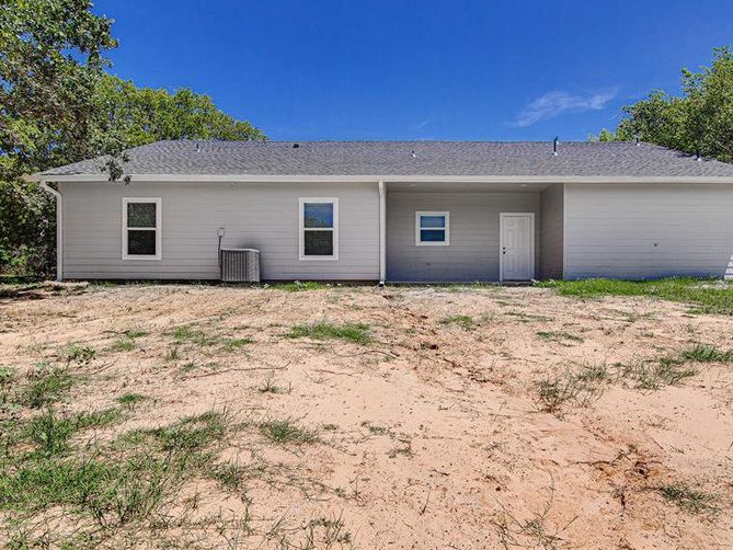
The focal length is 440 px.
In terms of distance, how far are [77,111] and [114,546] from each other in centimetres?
1243

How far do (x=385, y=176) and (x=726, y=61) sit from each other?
48.5 ft

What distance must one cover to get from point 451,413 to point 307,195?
9.17 m

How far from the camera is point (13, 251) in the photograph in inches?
668

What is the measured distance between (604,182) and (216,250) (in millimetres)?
10128

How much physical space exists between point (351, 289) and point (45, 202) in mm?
8482

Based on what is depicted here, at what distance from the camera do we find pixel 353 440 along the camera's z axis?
9.01ft

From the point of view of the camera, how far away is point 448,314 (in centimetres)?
696

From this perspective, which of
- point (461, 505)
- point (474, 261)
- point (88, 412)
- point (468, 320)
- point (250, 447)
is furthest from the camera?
point (474, 261)

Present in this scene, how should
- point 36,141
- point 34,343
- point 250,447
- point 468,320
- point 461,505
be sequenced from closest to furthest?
point 461,505 < point 250,447 < point 34,343 < point 468,320 < point 36,141

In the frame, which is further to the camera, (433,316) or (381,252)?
(381,252)

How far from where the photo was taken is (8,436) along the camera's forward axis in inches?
111

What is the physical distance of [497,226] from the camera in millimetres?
12819

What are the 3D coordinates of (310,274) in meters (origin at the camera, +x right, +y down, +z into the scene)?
(-1.41, 0.00, 11.50)

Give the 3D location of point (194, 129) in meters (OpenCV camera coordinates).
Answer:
(-10.06, -8.53, 27.14)

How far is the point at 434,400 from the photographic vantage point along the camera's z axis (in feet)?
11.2

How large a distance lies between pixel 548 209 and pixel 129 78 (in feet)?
75.5

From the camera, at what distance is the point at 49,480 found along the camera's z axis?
226cm

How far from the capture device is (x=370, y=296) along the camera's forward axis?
9.00 metres

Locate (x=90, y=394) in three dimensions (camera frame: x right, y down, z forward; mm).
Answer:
(-2139, 943, 3546)

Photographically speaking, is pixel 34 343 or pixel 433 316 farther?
pixel 433 316

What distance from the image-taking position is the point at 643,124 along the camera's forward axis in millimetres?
20299

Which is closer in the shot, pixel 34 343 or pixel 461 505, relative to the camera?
pixel 461 505
